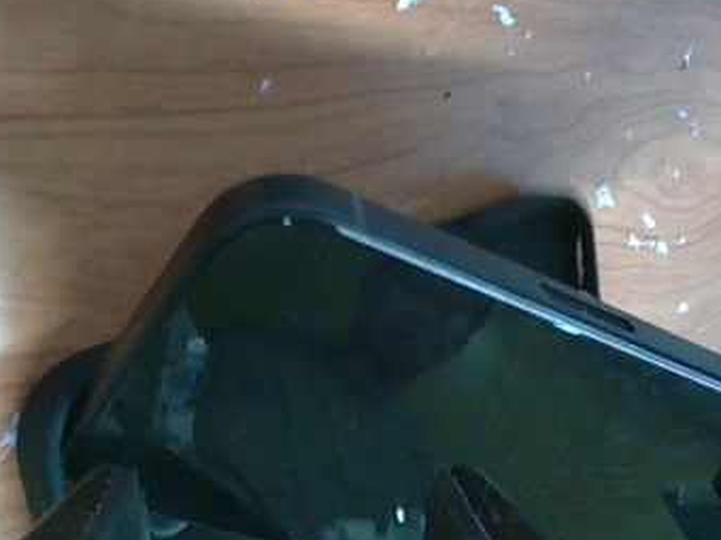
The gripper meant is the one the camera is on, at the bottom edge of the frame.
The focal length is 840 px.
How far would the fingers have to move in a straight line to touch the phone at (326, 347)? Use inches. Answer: 1.1 inches
